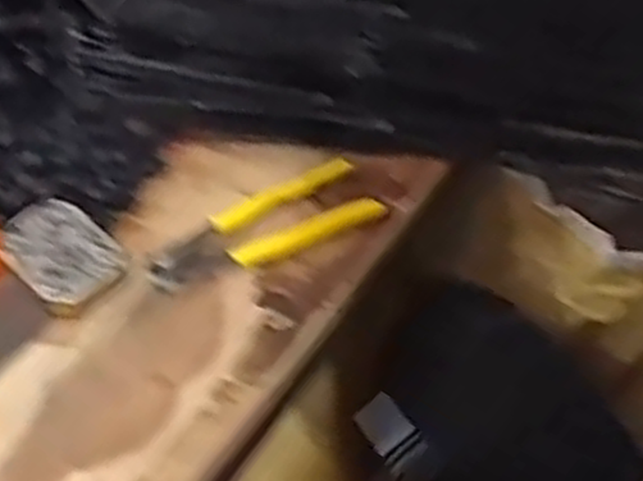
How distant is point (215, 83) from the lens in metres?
0.689

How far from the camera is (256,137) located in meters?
0.684

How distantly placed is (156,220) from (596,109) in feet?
1.064

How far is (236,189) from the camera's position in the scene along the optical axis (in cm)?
67.0

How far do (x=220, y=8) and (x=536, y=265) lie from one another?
12.62 inches

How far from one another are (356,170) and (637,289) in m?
0.207

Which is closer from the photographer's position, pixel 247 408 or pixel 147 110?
pixel 247 408

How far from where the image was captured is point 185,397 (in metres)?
0.555

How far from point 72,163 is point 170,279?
12.2 cm

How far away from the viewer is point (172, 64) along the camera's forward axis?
2.312 feet

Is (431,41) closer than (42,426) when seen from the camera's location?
No

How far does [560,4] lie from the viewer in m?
0.675

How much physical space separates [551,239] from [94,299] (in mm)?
342

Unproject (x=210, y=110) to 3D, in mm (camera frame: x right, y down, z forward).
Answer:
(-83, -97, 677)

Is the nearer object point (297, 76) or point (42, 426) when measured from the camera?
point (42, 426)

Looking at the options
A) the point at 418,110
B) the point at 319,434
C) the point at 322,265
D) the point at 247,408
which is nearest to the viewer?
the point at 247,408

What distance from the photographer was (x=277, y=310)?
592 millimetres

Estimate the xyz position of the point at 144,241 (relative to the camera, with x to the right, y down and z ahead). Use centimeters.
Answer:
(-12.7, 0.0, 64.5)

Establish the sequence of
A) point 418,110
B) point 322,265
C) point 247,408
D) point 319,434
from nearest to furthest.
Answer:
point 247,408, point 322,265, point 418,110, point 319,434

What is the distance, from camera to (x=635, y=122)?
2.152ft

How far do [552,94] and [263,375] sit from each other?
0.296m

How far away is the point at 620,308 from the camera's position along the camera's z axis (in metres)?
0.649

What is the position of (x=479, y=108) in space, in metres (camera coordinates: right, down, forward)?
(0.115, -0.097, 0.673)
